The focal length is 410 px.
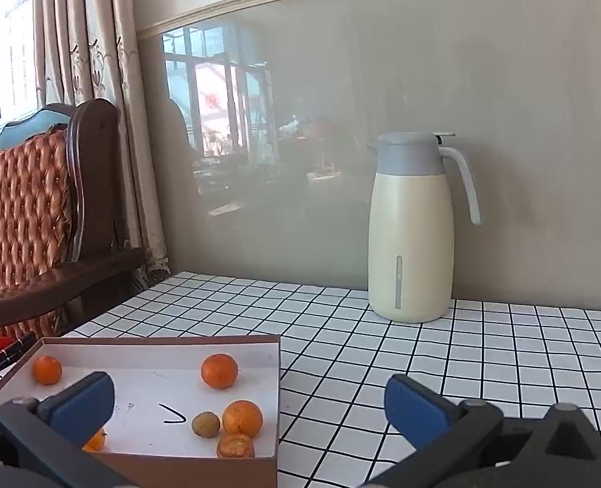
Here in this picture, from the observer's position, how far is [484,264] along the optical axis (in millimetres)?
664

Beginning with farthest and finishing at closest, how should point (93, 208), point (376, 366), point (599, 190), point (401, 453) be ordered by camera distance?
point (93, 208) → point (599, 190) → point (376, 366) → point (401, 453)

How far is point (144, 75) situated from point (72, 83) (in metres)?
0.181

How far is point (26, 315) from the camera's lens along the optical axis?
582mm

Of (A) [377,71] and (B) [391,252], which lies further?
(A) [377,71]

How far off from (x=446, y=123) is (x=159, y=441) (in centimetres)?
60.8

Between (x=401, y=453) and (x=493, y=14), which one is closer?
(x=401, y=453)

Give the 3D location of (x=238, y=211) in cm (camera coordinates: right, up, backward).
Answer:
(-12.4, 6.5, -83.4)

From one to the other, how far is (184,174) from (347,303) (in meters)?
0.444

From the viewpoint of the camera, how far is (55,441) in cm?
6.2

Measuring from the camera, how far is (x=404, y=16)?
617 mm

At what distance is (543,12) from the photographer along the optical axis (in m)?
0.521

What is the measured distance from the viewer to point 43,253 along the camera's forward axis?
0.767 meters

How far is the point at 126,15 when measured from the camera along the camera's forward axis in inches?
29.92

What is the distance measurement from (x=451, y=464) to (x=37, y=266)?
0.918 m

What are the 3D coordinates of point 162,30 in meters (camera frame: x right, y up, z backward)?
(-0.284, 0.471, -0.792)

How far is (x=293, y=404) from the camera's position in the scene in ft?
1.412

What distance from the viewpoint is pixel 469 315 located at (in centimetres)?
61.0

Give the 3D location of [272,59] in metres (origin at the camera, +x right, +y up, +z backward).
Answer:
(-0.044, 0.343, -0.725)

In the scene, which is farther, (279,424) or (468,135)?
(468,135)

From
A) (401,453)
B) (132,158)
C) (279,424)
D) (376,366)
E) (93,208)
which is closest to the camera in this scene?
(401,453)

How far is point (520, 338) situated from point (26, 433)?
23.53 inches

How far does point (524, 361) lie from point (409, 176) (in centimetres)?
28.8
